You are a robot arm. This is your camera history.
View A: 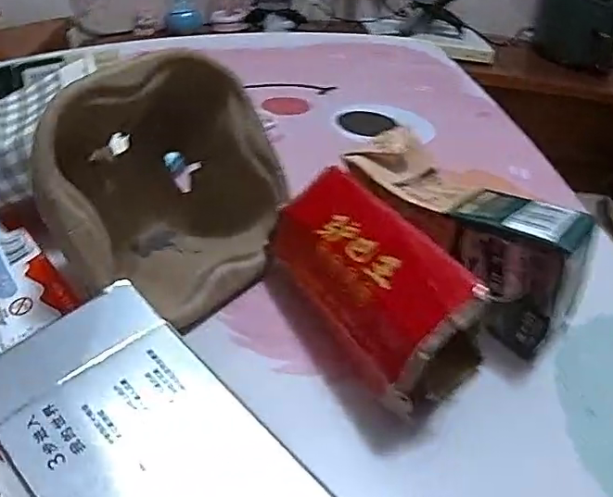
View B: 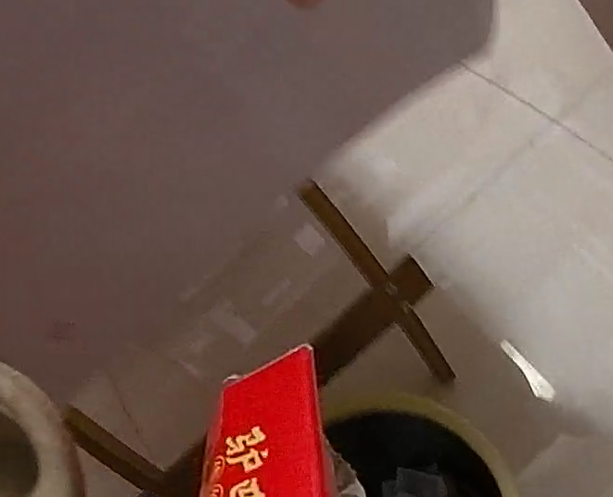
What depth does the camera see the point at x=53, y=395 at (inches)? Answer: 8.4 inches.
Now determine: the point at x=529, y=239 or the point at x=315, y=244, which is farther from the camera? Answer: The point at x=315, y=244.
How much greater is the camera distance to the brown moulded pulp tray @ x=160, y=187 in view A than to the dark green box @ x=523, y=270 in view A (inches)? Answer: 1.8 inches.
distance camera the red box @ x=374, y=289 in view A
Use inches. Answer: 6.9 inches.
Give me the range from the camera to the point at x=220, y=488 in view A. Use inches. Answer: 5.0 inches.
